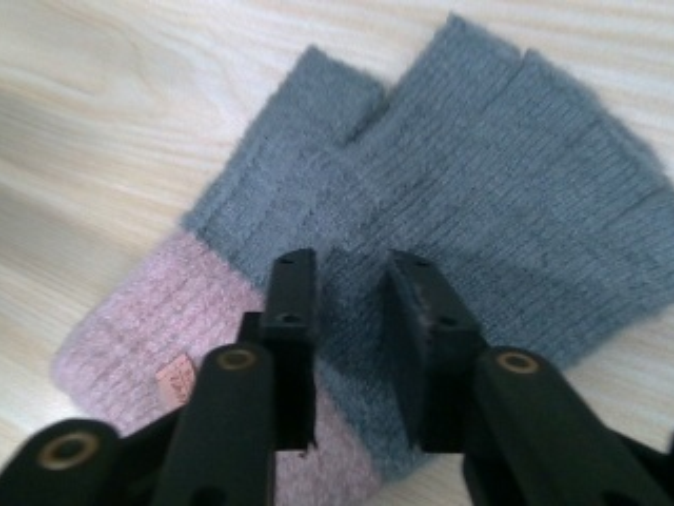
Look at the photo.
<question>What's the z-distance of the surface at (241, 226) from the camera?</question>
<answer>12.2cm</answer>
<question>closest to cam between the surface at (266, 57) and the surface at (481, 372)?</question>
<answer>the surface at (481, 372)</answer>
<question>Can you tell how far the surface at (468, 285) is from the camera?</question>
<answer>10.9cm</answer>
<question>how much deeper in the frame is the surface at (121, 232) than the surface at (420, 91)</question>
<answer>2.6cm</answer>
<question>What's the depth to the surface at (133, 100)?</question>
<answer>16.8cm</answer>
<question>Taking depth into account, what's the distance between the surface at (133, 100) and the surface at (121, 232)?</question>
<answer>5.1cm</answer>
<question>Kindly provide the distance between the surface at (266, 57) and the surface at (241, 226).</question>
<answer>7.3cm</answer>
